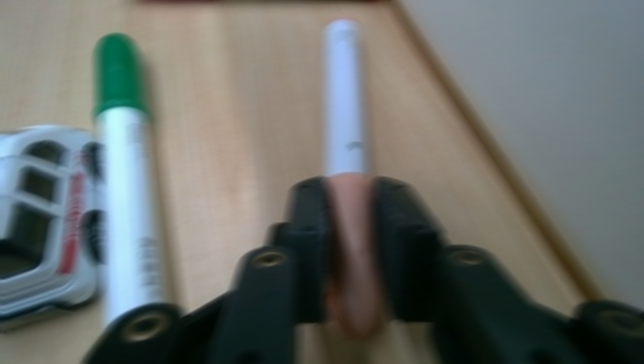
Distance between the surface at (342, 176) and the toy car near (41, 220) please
around 3.1 inches
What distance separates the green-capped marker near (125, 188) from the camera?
around 4.1 inches
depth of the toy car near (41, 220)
around 3.3 inches
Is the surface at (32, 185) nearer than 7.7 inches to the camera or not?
yes
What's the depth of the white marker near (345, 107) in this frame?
around 4.4 inches
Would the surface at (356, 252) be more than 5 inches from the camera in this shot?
no
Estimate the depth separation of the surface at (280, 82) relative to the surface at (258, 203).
around 1.2 inches
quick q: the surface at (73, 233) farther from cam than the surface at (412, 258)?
yes
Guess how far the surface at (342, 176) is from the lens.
around 3.7 inches
